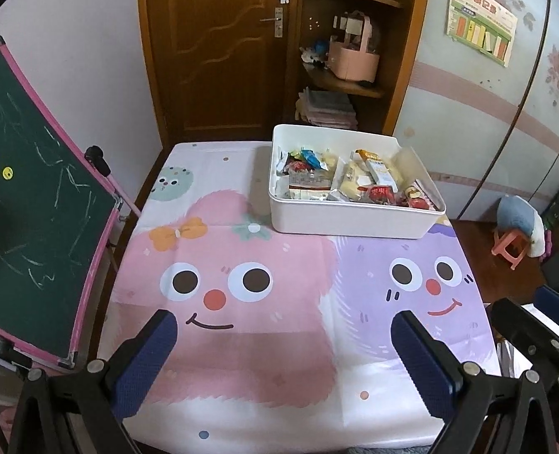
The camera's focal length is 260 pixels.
**Question:** The surface at (146, 301) vs the surface at (135, 147): is the first one farther from the camera?
**Answer:** Nope.

**Question:** Which of the surface at (316, 108) and the surface at (146, 402) is the camera farther from?
**Answer:** The surface at (316, 108).

**Question:** what is distance of the surface at (194, 55) to the camera
A rough figure will do.
**Answer:** 1.2 metres.

